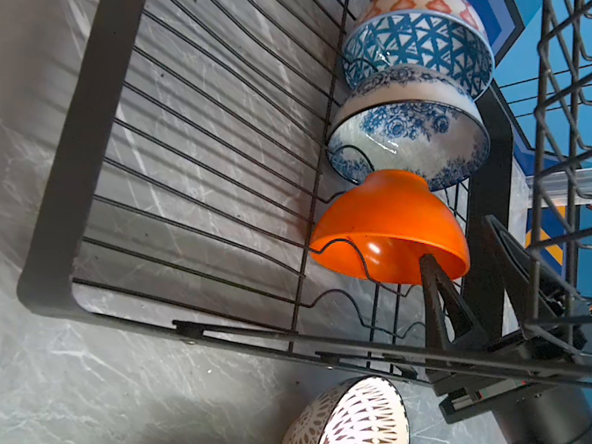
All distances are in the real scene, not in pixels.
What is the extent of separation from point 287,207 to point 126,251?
0.119 metres

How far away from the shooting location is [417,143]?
37.7cm

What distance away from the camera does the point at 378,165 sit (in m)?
0.389

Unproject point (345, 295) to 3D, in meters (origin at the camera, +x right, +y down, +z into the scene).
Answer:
(0.043, 0.057, 0.375)

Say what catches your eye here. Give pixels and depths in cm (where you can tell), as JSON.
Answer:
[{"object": "flowered bowl", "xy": [412, 136], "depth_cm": 37.6}, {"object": "black wire rack", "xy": [80, 146]}]

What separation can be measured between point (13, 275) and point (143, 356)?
0.230 feet

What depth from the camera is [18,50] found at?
233mm

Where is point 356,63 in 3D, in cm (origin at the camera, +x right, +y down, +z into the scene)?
(4.6, -10.5, 34.4)

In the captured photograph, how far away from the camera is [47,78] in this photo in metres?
0.239

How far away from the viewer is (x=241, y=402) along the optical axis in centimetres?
30.0

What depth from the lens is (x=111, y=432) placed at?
24.5cm

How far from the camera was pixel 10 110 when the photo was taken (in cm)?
22.9

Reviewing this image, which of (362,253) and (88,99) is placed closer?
(88,99)

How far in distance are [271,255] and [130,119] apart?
0.362ft

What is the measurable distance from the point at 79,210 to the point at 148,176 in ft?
0.283

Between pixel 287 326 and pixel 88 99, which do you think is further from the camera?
pixel 287 326

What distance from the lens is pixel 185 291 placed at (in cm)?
27.7

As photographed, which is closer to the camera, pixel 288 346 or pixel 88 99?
pixel 88 99
